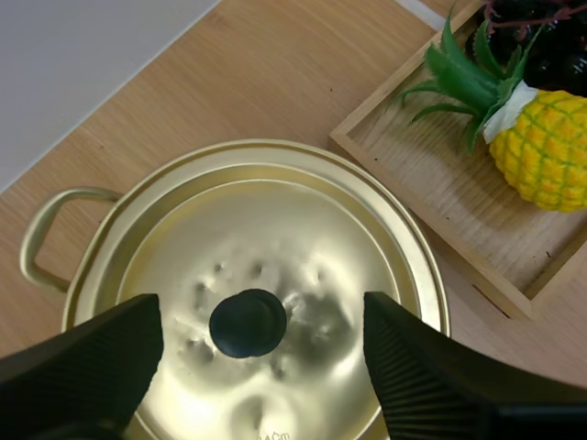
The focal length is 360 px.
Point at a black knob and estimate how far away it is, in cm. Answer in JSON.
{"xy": [247, 322], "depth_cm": 12.9}
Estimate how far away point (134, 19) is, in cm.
27.9
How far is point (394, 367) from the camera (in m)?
0.087
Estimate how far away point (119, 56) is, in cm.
27.2
